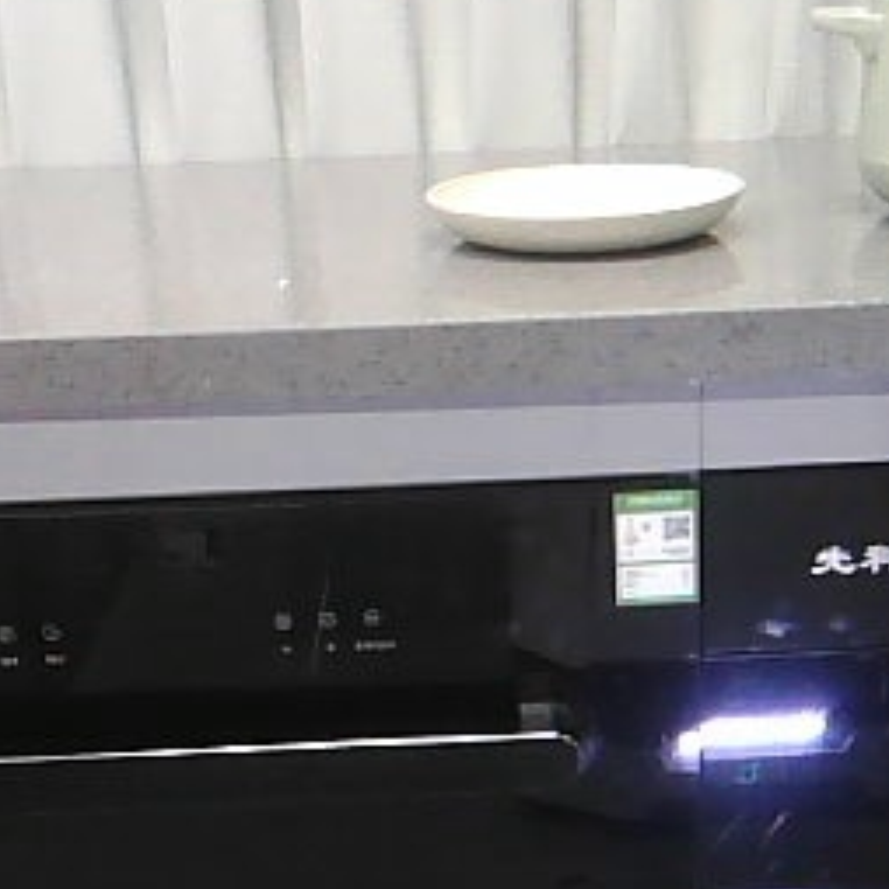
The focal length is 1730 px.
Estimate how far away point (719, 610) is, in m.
0.944
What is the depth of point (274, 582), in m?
0.932
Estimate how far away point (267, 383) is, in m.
0.885
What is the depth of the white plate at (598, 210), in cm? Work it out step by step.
True size ~ 17.5 cm
Endpoints: (432, 210), (729, 210)
Apparent size = 729 - 432 = 297 px
Depth = focal length * true size / apparent size = 1730 * 17.5 / 297 = 101.9 cm
